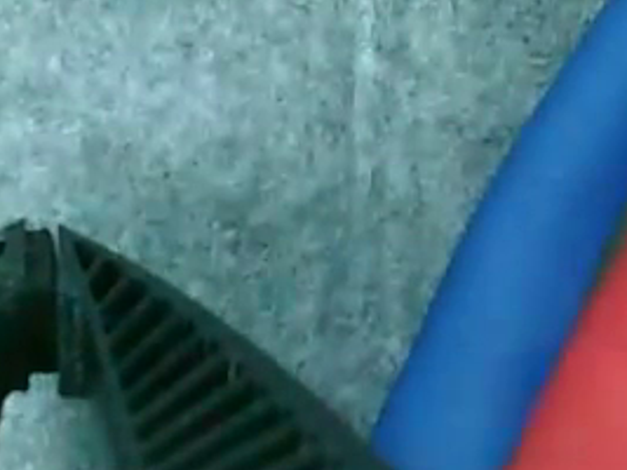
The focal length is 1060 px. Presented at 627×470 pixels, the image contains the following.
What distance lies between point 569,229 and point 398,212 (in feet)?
0.102

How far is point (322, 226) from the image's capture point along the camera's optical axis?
0.460 ft

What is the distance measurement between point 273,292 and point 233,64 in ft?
0.098

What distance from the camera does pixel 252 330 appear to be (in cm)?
13.9

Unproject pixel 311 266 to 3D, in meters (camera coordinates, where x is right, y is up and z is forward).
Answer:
(0.000, -0.004, 0.140)

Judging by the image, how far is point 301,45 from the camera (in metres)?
0.139

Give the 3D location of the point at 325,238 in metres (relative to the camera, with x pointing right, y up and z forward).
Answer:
(0.001, 0.000, 0.140)

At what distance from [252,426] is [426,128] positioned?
5.9cm

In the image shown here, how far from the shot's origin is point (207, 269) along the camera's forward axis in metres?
0.137

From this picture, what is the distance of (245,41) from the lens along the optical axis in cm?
13.7

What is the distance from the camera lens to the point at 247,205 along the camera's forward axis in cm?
13.8

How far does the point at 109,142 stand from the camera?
5.28 inches

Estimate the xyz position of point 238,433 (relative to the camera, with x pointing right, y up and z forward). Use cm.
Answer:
(-0.7, -1.7, 9.5)

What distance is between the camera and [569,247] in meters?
0.115

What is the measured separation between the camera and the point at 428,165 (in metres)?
0.143
